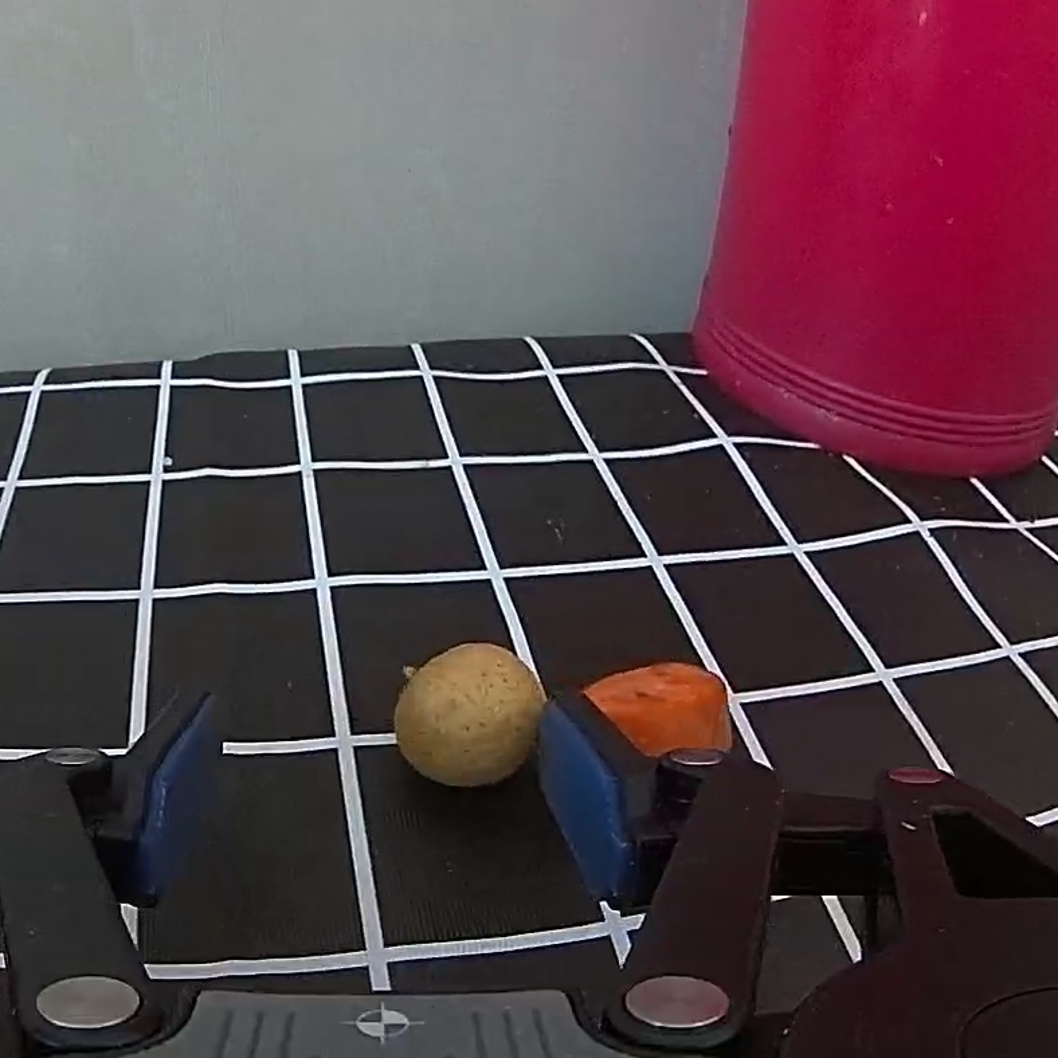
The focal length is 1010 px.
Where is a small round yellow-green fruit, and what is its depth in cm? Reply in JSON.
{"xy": [469, 709], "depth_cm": 16.3}
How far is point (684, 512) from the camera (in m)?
0.250
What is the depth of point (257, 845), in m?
0.163
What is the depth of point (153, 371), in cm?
30.7
